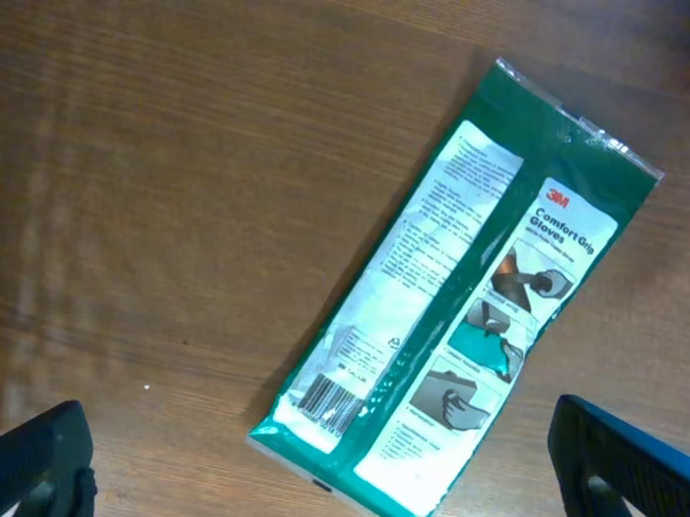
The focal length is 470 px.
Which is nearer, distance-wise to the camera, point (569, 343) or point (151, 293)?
point (151, 293)

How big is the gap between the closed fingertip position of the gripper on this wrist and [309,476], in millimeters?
259

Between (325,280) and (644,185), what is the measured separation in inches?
9.14

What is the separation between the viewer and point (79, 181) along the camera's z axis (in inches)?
12.20

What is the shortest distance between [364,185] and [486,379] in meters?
0.16

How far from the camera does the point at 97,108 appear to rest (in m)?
0.31

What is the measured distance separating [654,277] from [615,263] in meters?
0.03

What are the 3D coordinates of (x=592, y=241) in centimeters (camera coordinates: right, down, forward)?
(17.0, -1.1, 32.8)

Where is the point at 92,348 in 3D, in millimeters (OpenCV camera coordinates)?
(-175, 62, 315)

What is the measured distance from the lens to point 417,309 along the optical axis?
32.3 centimetres

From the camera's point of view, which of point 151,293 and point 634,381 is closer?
point 151,293

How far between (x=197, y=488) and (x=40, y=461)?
0.939ft

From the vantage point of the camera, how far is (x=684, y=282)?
1.158 feet

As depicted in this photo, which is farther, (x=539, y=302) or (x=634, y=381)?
(x=634, y=381)

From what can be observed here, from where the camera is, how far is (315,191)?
1.065 ft

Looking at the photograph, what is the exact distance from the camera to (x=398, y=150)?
1.079ft

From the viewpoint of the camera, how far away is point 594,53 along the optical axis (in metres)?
0.34

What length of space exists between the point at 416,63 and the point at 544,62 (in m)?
0.09

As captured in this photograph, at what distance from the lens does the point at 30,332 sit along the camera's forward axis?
0.31 meters

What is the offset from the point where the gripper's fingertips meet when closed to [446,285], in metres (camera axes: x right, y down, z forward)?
(0.074, -0.016, 0.228)

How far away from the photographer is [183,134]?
0.32m

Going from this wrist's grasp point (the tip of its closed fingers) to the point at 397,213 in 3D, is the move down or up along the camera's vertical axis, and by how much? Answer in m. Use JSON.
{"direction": "up", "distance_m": 0.066}

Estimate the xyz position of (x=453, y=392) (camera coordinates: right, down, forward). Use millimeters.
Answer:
(74, 91, 321)

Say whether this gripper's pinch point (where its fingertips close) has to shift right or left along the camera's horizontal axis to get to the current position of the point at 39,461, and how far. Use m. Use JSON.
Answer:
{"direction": "left", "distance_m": 0.046}

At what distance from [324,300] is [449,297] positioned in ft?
0.28
